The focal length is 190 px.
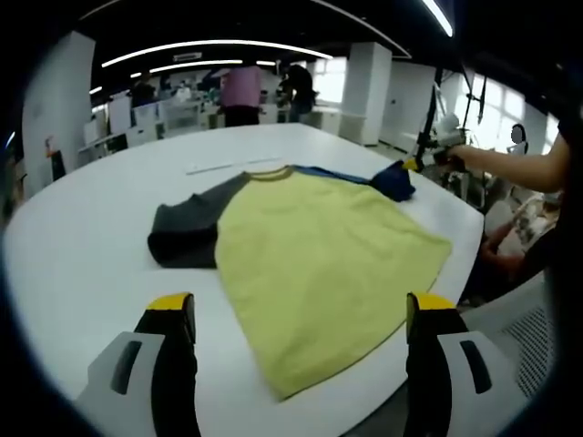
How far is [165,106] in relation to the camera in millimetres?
1513

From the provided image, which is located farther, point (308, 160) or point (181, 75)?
point (181, 75)

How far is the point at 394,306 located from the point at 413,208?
291 millimetres

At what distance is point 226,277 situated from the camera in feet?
0.708

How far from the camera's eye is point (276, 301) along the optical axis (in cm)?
19.8

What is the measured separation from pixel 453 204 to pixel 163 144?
118.8cm

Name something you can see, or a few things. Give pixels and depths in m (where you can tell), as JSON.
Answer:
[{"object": "seated person", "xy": [528, 228]}, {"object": "thin pale strip", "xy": [232, 167], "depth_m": 0.497}, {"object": "white round table", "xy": [82, 237]}, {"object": "yellow shirt", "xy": [319, 250], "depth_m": 0.269}, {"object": "grey sleeve", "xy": [187, 228], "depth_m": 0.251}]

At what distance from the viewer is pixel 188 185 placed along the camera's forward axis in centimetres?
39.8

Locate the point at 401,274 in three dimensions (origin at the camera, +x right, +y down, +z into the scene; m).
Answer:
(0.145, 0.086, 0.240)

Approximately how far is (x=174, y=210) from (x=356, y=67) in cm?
486.5

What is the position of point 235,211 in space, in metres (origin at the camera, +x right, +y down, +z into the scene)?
(-0.112, -0.005, 0.325)

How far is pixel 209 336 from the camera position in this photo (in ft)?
0.501

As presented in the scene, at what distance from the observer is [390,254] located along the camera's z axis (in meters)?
0.272

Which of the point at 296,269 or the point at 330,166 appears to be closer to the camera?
the point at 296,269

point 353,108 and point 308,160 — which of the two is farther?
point 353,108

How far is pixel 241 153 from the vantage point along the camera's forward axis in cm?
59.4

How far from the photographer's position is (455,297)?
0.664ft

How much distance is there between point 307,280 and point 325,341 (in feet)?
0.266
